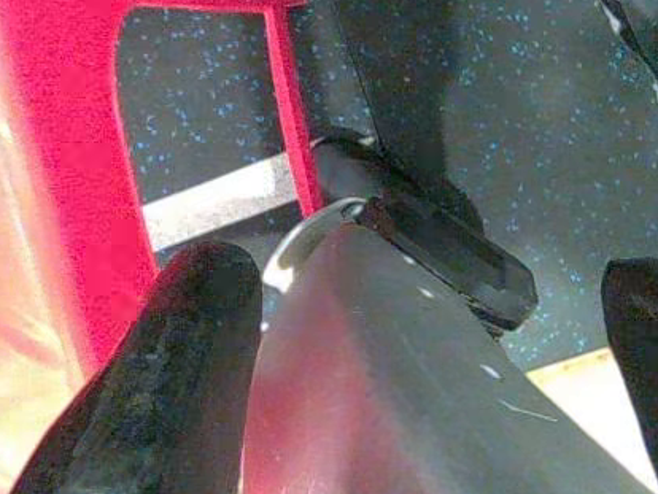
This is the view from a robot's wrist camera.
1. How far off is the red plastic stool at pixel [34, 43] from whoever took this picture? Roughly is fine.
Maybe 19 centimeters.
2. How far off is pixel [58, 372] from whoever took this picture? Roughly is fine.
Maybe 20 centimeters.
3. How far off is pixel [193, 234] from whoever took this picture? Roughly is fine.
Maybe 64 centimeters.
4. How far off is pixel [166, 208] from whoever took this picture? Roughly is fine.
Maybe 64 centimeters.
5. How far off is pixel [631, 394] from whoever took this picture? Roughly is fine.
Maybe 9 centimeters.
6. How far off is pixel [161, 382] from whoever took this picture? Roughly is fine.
Maybe 7 centimeters.
